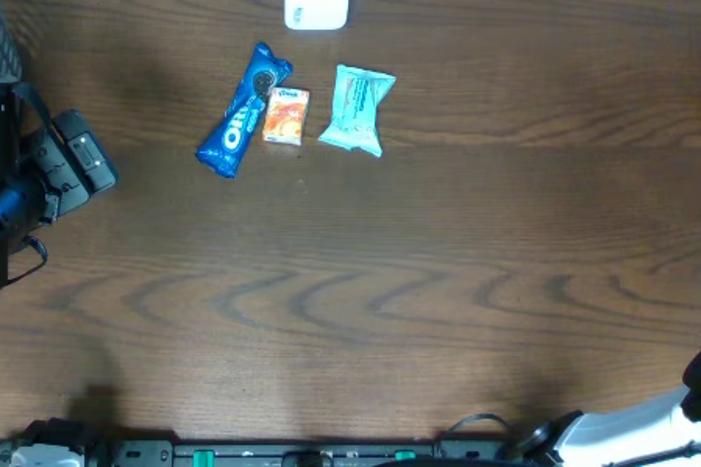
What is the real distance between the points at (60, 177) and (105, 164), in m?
0.037
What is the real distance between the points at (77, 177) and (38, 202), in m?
0.038
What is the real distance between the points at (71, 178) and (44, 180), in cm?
1.9
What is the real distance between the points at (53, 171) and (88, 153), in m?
0.031
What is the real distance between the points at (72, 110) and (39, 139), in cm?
3.7
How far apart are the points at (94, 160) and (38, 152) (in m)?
0.043
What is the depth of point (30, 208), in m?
0.492
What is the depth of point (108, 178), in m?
0.558
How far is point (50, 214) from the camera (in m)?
0.544
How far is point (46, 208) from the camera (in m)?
0.537
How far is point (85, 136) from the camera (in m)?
0.549
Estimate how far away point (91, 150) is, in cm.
55.2
